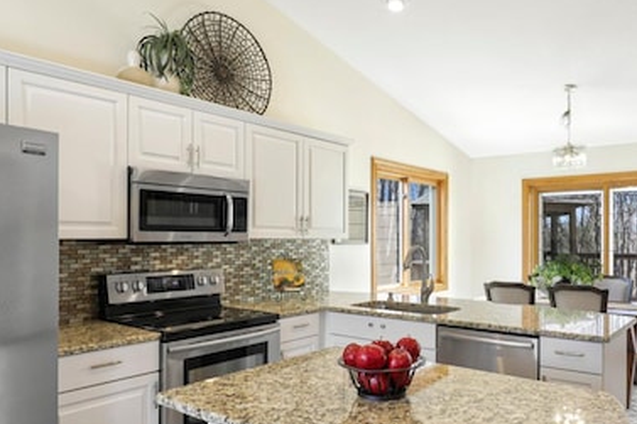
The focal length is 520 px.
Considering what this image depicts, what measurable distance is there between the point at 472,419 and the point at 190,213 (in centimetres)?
214

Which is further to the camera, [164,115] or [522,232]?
[522,232]

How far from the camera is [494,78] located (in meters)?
4.30

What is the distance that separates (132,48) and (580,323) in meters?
2.96

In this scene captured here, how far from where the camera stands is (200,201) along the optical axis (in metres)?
3.04

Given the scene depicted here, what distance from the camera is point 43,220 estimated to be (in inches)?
80.1

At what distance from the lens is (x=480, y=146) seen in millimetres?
6008

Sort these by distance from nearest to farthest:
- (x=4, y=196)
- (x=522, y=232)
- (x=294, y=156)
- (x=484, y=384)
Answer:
(x=484, y=384) → (x=4, y=196) → (x=294, y=156) → (x=522, y=232)

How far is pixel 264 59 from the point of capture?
12.7 feet

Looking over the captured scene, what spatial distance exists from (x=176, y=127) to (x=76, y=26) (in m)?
0.73

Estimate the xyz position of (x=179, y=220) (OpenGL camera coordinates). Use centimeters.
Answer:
(-73, -5, -294)

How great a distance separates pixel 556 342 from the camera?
2337 mm

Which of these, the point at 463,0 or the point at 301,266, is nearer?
the point at 463,0

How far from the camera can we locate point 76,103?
8.58 feet

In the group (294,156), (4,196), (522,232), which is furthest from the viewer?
(522,232)

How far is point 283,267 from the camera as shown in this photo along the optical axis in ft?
12.6

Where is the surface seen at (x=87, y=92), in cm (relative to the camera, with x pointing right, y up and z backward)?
(-107, 56, -266)

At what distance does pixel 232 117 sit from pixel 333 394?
2.23 metres

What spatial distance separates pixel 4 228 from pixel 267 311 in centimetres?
150

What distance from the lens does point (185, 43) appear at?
3.18 meters

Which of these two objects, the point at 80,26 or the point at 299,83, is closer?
the point at 80,26

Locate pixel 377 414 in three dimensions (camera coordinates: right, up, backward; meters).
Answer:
(0.15, -0.51, -1.26)

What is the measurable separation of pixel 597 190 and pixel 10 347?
562 cm
